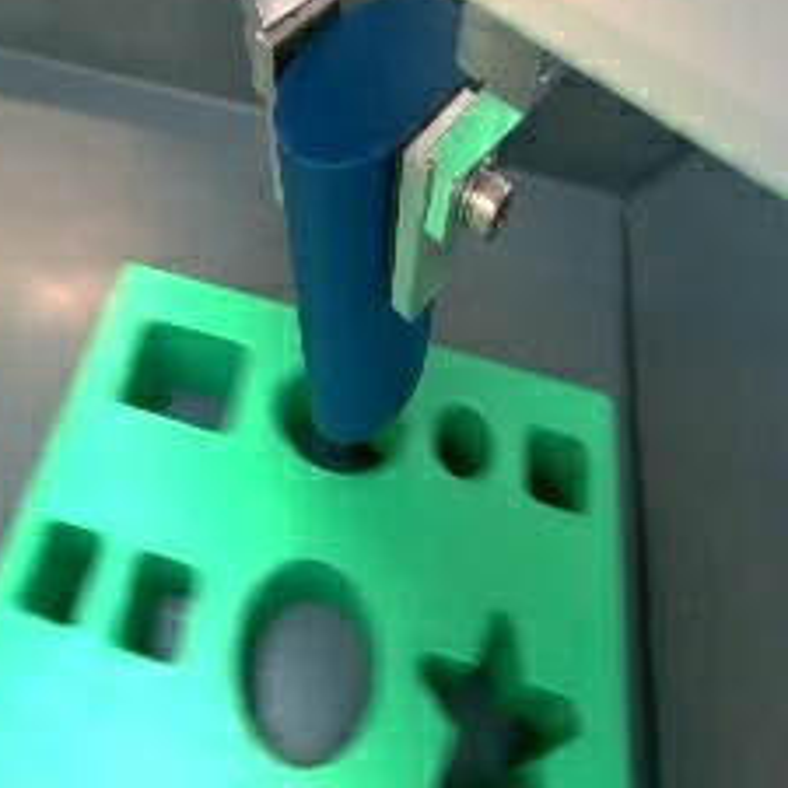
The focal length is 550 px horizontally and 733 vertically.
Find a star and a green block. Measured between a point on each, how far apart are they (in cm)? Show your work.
Star: at (502, 723), depth ≈ 23.3 cm
Green block: at (145, 565), depth ≈ 21.8 cm
Difference in the image plane ≈ 15.8 cm
Depth difference = 23.3 − 21.8 = 1.5 cm
Straight-line distance = √(difference in the image plane² + depth difference²) = √(15.8² + 1.5²) = 15.9 cm
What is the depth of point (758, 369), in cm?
24.2
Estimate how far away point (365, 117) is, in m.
0.12
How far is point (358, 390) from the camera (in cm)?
17.4
